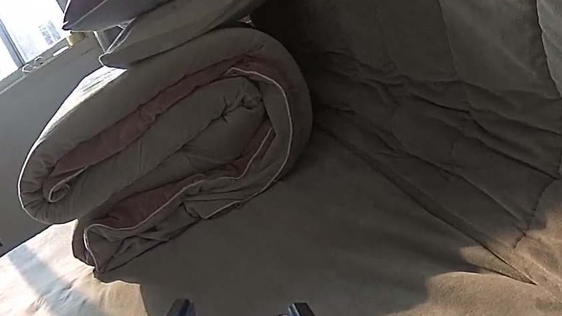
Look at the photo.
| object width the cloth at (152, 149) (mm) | 264 |
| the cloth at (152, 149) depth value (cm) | 77.1 |
